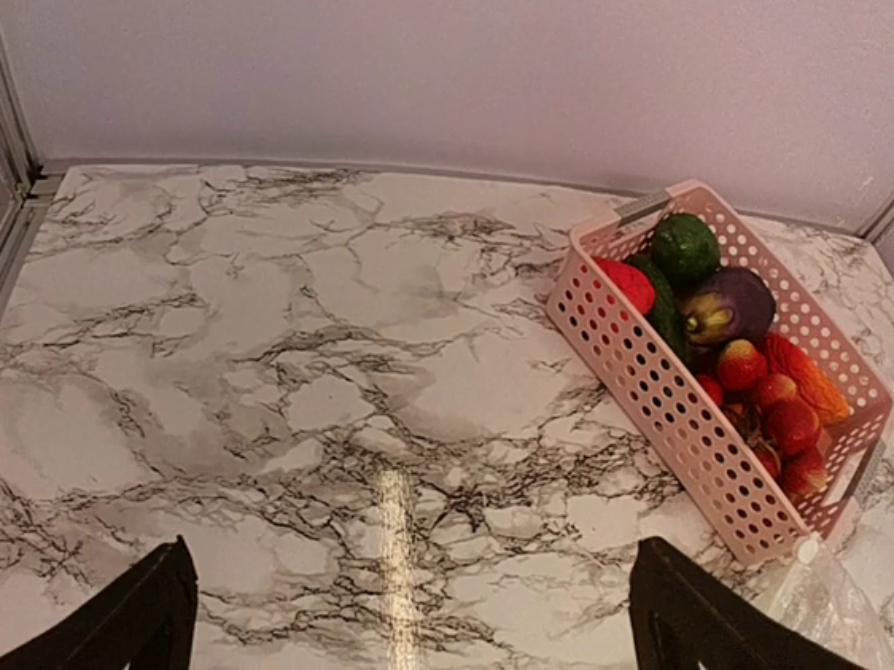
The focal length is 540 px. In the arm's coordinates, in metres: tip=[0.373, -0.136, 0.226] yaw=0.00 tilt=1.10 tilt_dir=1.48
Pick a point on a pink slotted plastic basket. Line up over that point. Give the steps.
Pink slotted plastic basket: at (757, 522)
Spot straight below the gripper: (343, 628)
Gap right in the image ~ 0.270 m
Gap up in the image ~ 0.042 m
Image right, in the arm's axes = (cos(yaw), sin(yaw)) = (cos(0.00), sin(0.00)) = (1.000, 0.000)
Image up, in the arm's axes = (-sin(yaw), cos(yaw)) = (0.000, 1.000)
Move = gap right * image right + gap up * image up = 0.270 * (1.000, 0.000) + 0.042 * (0.000, 1.000) = (0.270, 0.042) m
New position = tip + move = (0.373, -0.136) + (0.270, 0.042) = (0.643, -0.094) m
Distance to move = sqrt(0.270**2 + 0.042**2) = 0.273 m
Already lined up (within 0.02 m)? 0.273 >= 0.02, so no
